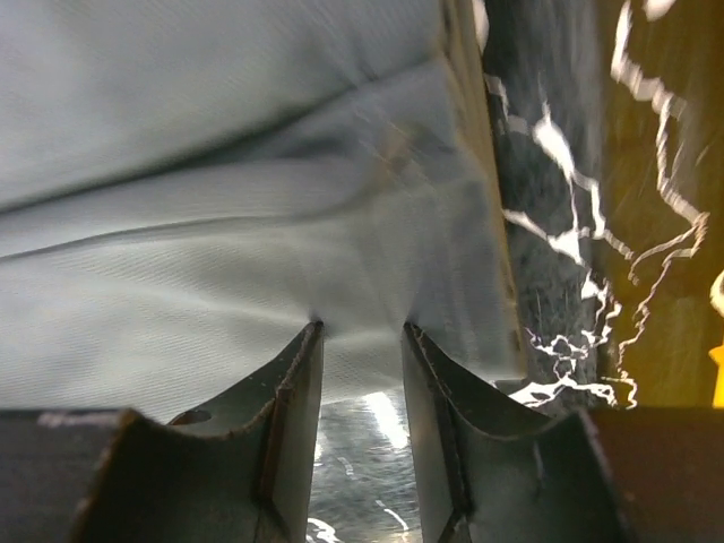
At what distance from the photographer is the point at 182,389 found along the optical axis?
17.1 centimetres

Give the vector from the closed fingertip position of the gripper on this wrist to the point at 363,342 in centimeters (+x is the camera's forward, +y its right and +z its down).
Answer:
(0.3, 0.1, 0.3)

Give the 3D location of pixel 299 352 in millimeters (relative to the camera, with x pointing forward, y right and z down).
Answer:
(115, -18, 20)

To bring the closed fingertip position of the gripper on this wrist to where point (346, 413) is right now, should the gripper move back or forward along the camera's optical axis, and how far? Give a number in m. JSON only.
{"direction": "forward", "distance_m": 0.032}

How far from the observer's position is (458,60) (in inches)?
3.89

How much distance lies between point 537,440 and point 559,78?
9.2cm

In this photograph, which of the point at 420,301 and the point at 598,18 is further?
the point at 420,301

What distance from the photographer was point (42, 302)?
0.487 feet

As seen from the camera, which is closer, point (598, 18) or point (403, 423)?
point (598, 18)

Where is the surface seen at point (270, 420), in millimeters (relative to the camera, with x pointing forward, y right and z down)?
(75, -16, 24)

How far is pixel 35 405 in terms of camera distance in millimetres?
180

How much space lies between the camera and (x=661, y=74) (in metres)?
0.10

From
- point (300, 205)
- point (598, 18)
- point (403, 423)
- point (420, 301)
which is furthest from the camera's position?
point (403, 423)

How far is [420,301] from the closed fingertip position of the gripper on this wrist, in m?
0.02

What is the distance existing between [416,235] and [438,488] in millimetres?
69

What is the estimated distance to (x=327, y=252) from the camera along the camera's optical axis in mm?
131

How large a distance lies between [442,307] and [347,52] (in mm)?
78

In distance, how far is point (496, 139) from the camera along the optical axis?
112 millimetres

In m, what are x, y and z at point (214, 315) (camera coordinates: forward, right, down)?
(0.148, -0.051, 0.013)

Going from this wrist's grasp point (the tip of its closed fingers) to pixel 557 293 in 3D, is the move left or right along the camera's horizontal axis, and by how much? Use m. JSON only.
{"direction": "right", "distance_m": 0.063}

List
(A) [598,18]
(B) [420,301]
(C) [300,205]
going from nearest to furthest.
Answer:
1. (A) [598,18]
2. (C) [300,205]
3. (B) [420,301]

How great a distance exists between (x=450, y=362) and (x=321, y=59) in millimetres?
77

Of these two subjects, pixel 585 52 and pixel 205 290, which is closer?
pixel 585 52

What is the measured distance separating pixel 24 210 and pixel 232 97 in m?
0.07

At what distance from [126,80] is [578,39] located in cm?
10.5

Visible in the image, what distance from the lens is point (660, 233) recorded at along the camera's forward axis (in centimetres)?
12.6

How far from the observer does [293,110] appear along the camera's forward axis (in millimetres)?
109
